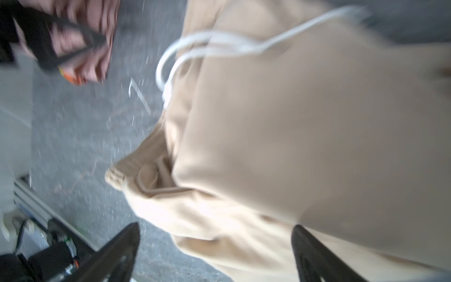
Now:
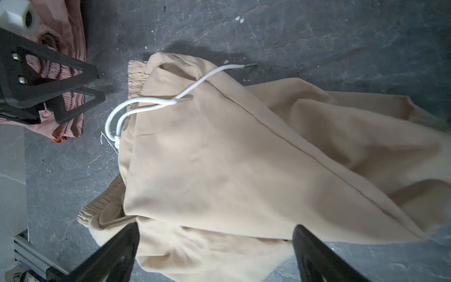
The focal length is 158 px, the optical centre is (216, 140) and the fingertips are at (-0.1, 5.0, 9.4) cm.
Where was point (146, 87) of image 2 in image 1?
[223, 20]
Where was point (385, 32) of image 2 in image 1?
out of view
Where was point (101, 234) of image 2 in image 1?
[146, 203]
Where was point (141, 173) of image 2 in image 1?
[203, 136]
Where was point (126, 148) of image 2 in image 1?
[181, 102]
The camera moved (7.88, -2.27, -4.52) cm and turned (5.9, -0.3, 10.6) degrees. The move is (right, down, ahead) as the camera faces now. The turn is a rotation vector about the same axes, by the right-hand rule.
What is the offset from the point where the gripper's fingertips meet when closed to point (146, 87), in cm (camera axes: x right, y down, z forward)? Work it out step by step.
In image 1: (223, 20)
Lens distortion: small
Without the rotation = (223, 20) rotated by (-5.9, 0.3, -10.6) degrees = (204, 44)
Parallax in x = 204 - 146 = 58 px
Pixels from centre = 204 - 216 = -12 px
Depth = (focal length * move right - pixels from centre * move ahead) / parallax = (158 * 7.88 - (-12) * (-4.52)) / 58 = (1245.04 - 54.24) / 58 = 1190.8 / 58 = 20.5 cm
Right of the camera: about -9.1 cm
Down from the camera: about -6.4 cm
From the fingertips = (right, down, depth) - fingertips = (-9.1, -6.4, 20.5) - (-0.1, 5.0, 9.4) = (-9.0, -11.4, 11.1) cm
Would closing now pinch that exact spot? no
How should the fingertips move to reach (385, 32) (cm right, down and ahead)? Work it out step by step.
In image 1: out of view, so can't triangulate
Depth: about 16.1 cm
Right of the camera: about 17.2 cm
Down from the camera: about -10.3 cm
From the fingertips = (right, down, depth) - fingertips = (17.2, -10.3, 16.1) - (-0.1, 5.0, 9.4) = (17.3, -15.3, 6.7) cm
Would closing now pinch that exact spot? no
